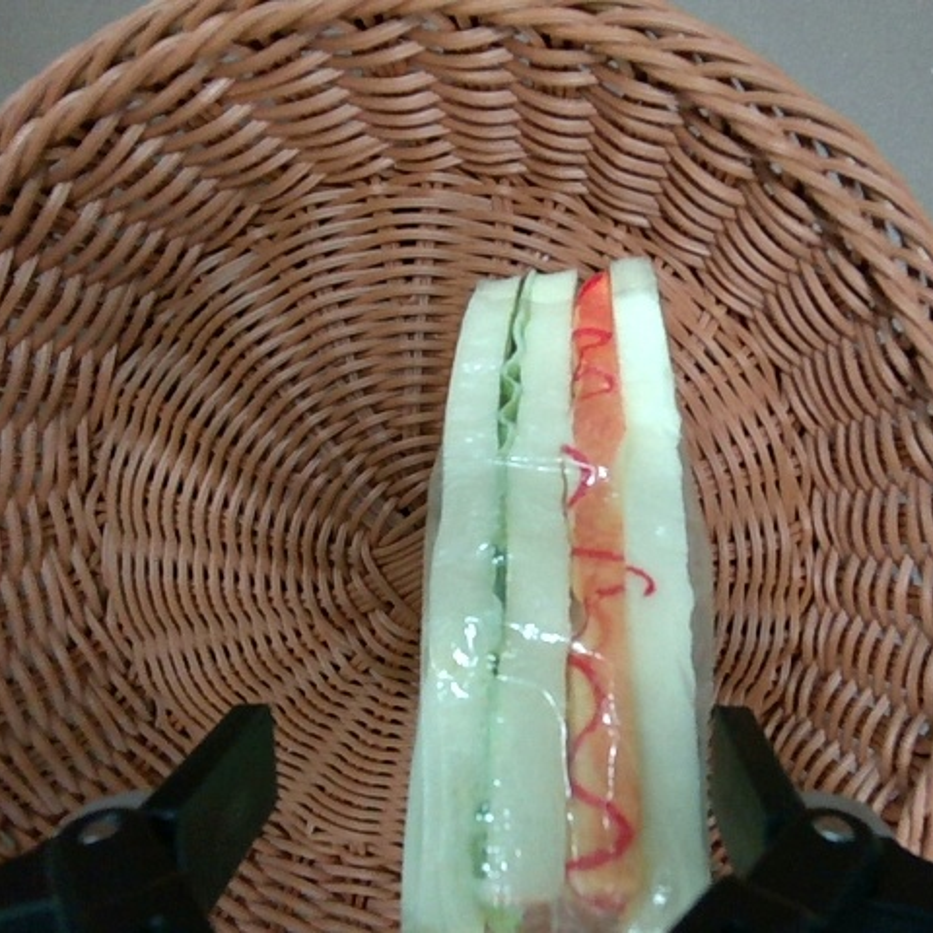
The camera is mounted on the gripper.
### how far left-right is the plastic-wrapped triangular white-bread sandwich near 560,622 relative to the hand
right 1.3 centimeters

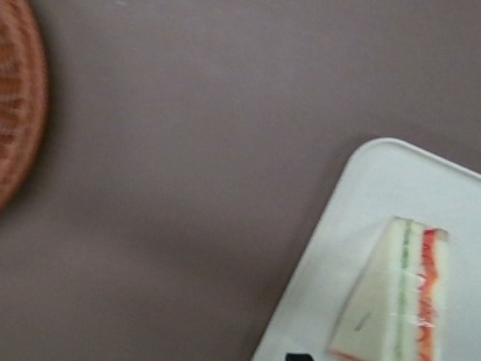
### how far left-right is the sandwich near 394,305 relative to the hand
right 18.4 centimeters

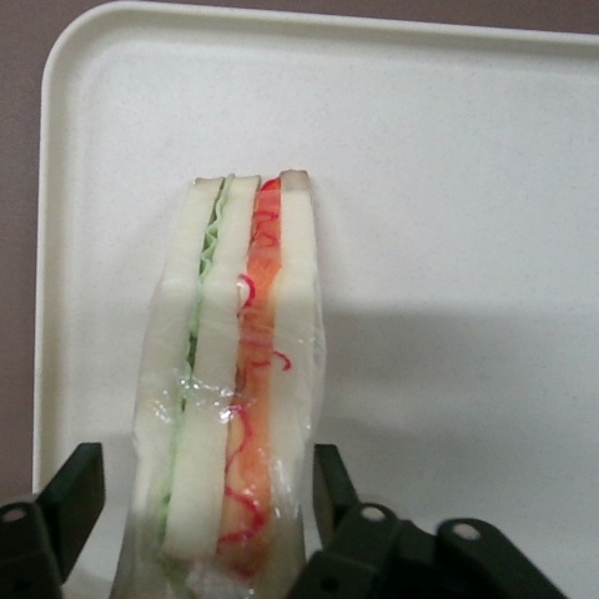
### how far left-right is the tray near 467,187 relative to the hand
right 10.2 centimeters

